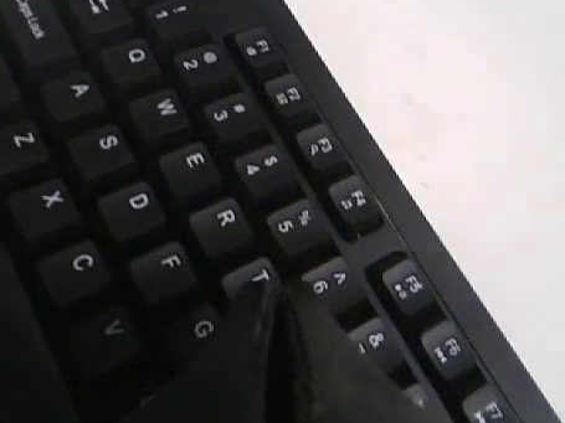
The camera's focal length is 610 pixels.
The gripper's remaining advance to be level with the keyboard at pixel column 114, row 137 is 5.9 cm.
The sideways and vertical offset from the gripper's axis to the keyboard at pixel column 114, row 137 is 4.2 cm to the left and 2.8 cm up.
